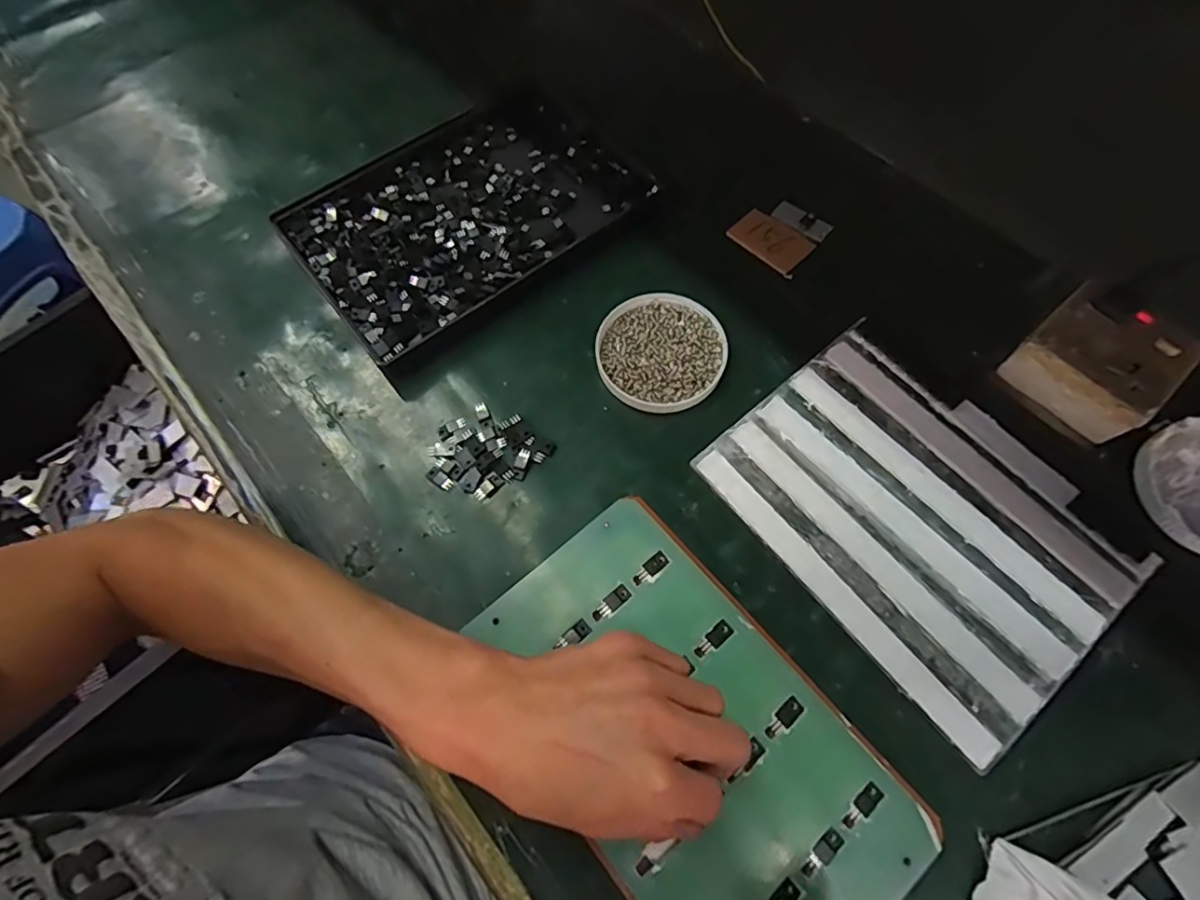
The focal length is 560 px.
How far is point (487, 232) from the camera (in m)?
0.480
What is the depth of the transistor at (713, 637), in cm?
33.3
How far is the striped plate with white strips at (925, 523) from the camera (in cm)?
38.1
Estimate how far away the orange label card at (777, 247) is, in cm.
48.8
